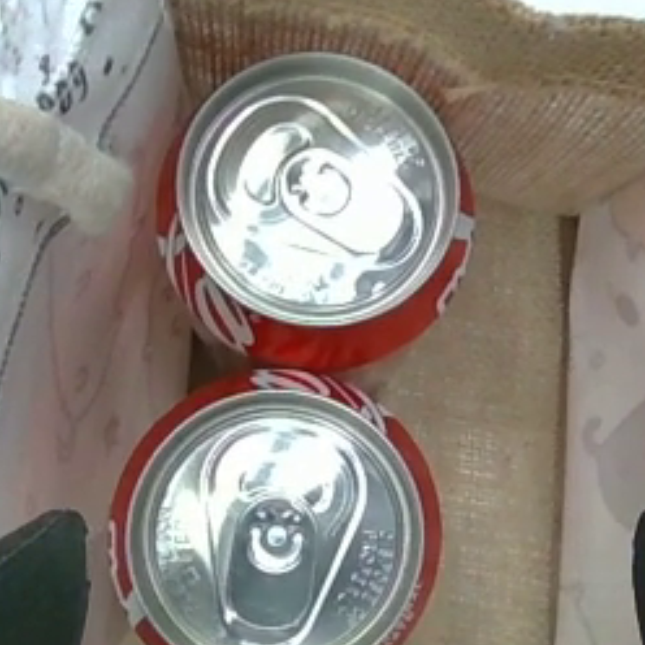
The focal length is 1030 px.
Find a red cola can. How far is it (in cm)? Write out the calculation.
Location: (274, 521)
Edges: (110, 535), (440, 535)
Apparent size = 440 - 110 = 330 px
Physical size ≈ 6.1 cm
Depth = focal length * physical size / apparent size = 1030 * 6.1 / 330 = 19.0 cm
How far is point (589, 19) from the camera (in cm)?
17.8
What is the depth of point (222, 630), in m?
0.183
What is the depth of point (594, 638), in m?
0.291
